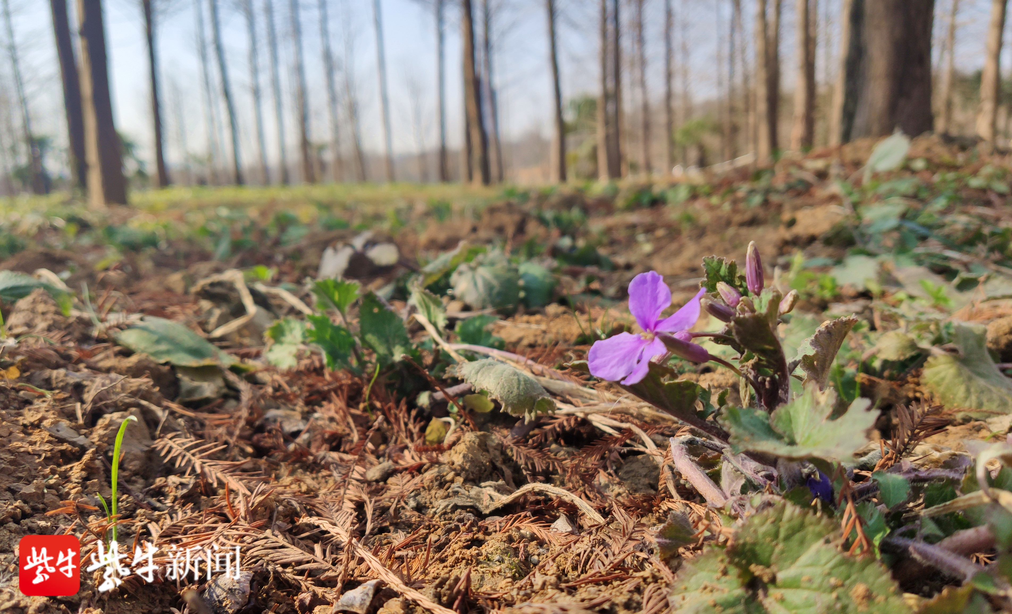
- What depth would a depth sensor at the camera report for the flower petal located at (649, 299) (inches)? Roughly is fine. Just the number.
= 7
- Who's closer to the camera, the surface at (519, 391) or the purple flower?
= purple flower
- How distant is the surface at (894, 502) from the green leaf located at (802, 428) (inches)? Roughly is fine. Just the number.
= 2
